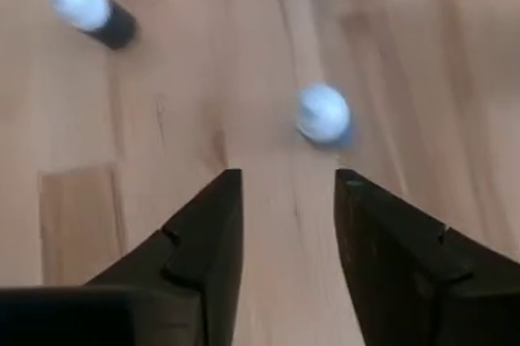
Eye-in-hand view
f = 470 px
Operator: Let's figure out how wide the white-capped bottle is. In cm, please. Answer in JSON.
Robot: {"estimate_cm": 1.8}
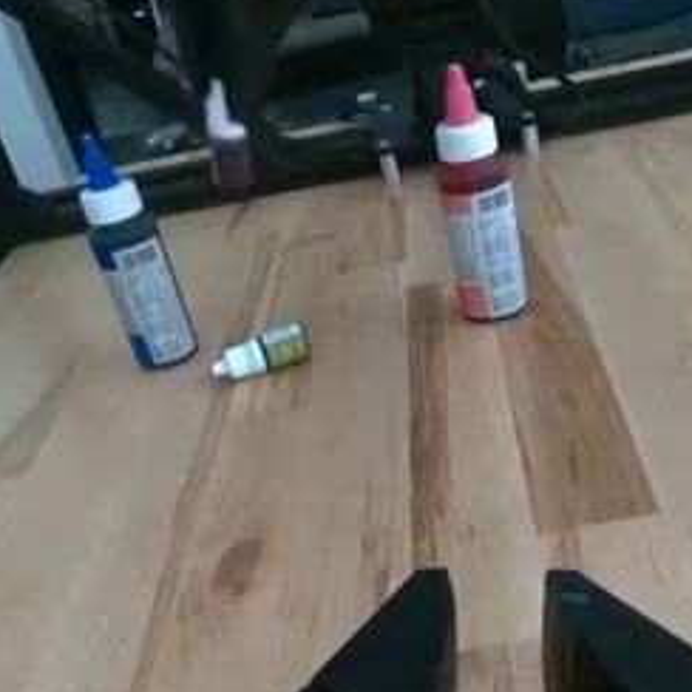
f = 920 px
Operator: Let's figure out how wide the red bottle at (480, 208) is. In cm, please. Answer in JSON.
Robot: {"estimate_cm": 3.4}
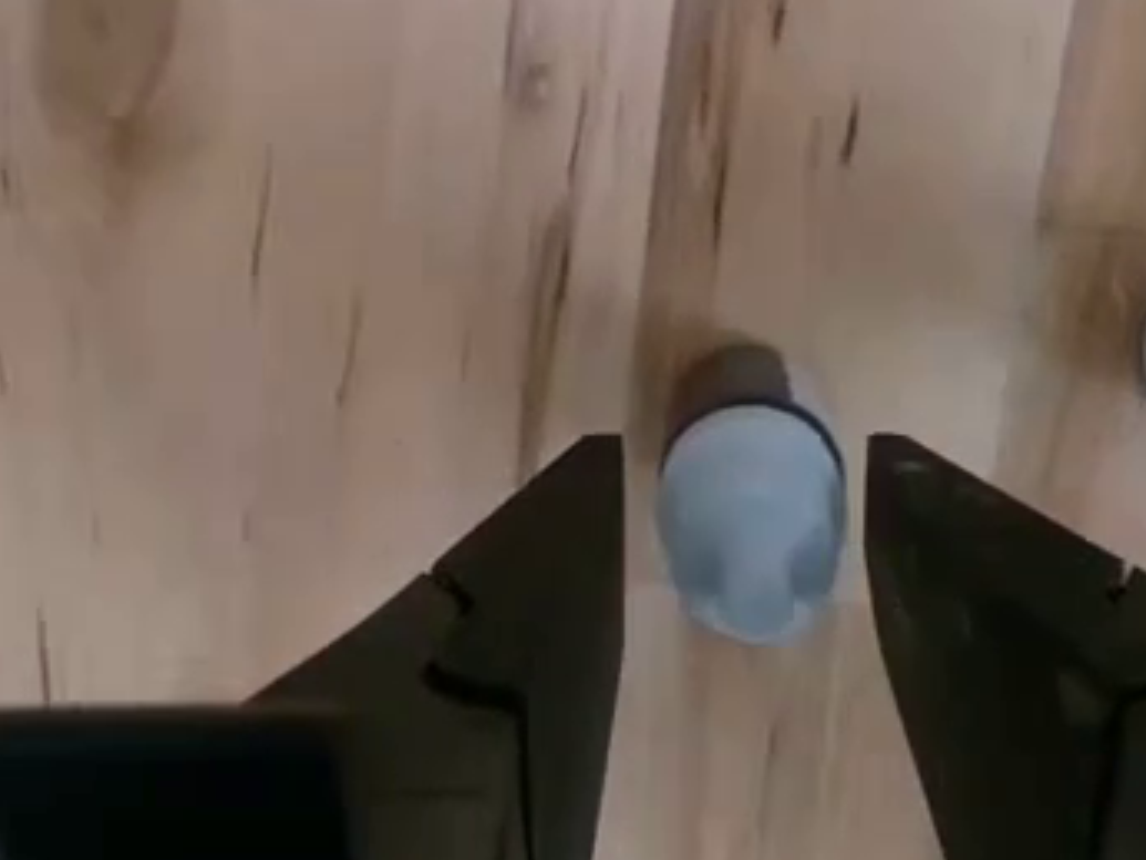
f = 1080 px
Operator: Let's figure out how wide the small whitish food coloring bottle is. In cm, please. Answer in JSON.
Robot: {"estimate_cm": 1.7}
